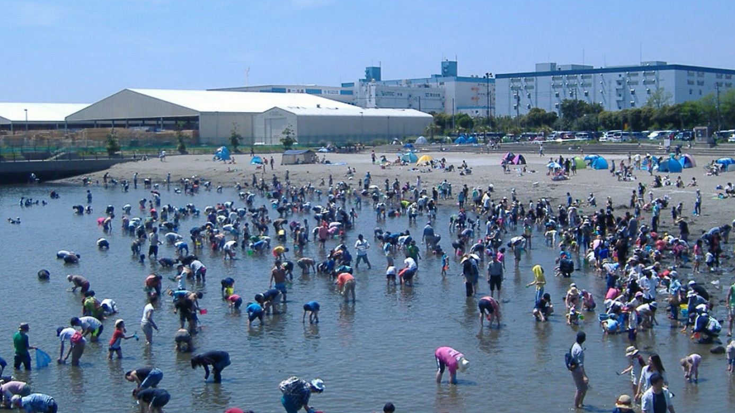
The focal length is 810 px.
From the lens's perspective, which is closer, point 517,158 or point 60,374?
point 60,374

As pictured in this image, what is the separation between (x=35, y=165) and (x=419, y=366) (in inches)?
2395

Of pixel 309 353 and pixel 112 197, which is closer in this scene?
pixel 309 353

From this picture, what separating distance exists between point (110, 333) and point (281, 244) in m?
13.3

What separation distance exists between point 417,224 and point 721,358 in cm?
2173

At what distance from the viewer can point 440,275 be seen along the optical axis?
78.3 ft

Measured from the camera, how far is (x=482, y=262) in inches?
1008

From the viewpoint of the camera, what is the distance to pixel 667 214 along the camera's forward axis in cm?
3302

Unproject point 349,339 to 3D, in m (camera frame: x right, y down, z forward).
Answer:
(-0.37, 2.78, 16.98)

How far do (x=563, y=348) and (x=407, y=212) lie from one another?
23006mm

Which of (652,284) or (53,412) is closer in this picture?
(53,412)

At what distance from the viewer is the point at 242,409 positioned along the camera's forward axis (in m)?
12.9

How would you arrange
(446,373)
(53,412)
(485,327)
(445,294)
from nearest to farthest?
(53,412) → (446,373) → (485,327) → (445,294)

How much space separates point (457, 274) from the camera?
946 inches

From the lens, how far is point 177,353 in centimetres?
1608

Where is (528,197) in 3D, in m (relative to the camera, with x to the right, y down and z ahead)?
(8.13, -0.47, 40.76)

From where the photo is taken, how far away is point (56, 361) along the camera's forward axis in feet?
51.8

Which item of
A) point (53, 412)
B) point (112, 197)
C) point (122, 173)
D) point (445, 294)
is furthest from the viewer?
point (122, 173)

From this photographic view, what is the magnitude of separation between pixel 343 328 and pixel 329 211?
1707 cm

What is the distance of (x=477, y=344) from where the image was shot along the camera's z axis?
644 inches

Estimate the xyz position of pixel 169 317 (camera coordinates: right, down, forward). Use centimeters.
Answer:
(-461, 260, 1905)

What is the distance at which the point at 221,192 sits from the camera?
5322 centimetres

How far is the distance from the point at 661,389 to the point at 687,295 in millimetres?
8496
